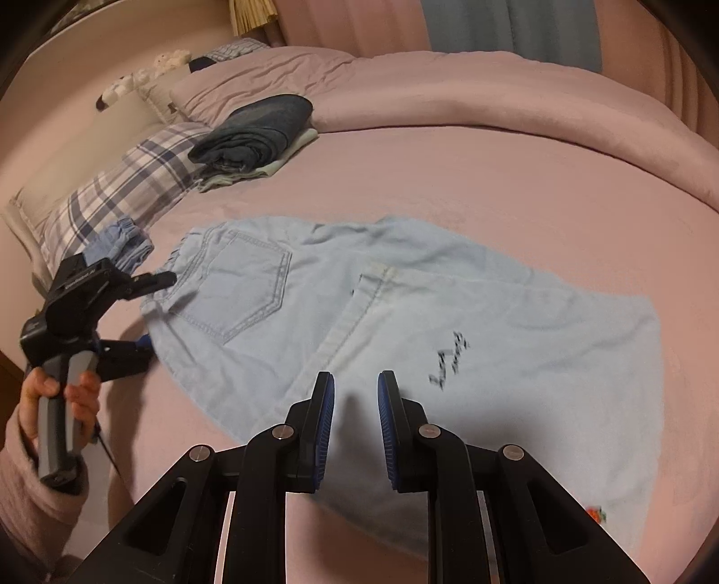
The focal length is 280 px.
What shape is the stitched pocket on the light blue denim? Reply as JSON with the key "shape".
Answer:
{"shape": "pentagon"}
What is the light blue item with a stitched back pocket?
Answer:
A pair of folded denim pants
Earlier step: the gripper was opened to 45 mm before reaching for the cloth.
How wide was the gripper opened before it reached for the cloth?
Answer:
It was opened to 45 mm.
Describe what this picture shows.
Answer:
Two grippers, one of them held by a hand, are at a pink-covered bed where light blue denim pants lie folded near pillows and a small stack of dark and pale folded clothes.
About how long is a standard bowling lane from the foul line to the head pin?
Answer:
It is about 18.3 metres, or 60 feet, long.
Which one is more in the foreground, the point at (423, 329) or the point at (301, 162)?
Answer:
Should be the point at (423, 329).
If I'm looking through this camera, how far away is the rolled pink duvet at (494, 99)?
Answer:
Close to 31.7 centimeters.
